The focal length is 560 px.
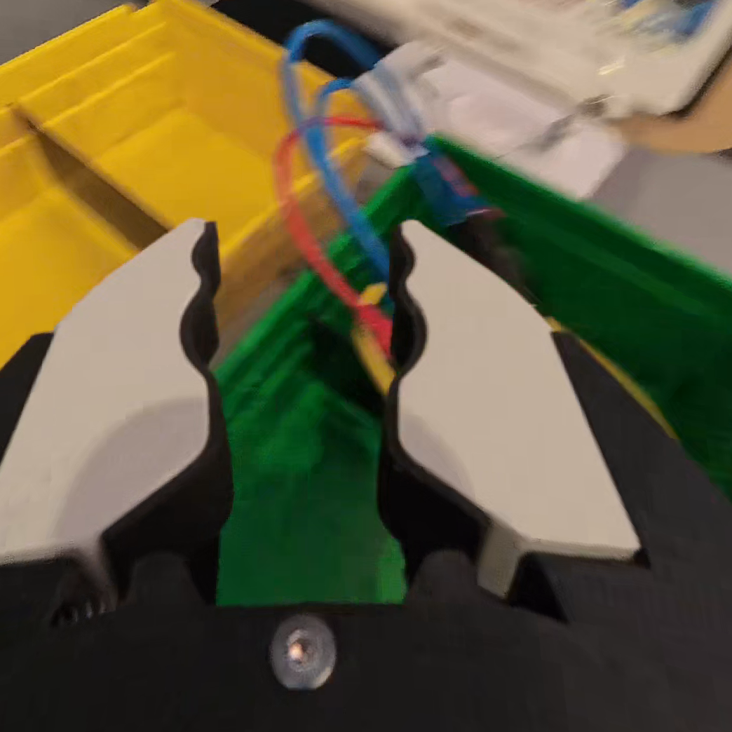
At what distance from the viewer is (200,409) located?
0.261ft

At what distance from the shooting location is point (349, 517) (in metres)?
0.336

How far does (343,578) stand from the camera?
12.74 inches

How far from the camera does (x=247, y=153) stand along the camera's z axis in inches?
17.24

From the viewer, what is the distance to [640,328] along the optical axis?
36.6 centimetres

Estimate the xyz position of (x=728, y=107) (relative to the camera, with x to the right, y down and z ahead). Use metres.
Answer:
(0.186, -0.135, 0.292)

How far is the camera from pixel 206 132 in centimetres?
44.1

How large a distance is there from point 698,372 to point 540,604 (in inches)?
13.64

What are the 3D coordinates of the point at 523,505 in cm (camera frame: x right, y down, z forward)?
(1.8, 1.5, 7.3)

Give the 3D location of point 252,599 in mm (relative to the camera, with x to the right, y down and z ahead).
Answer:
(-61, 116, 313)

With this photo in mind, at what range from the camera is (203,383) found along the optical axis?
0.273 ft

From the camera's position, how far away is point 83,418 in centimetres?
7.7

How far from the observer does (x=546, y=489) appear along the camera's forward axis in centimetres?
7.5
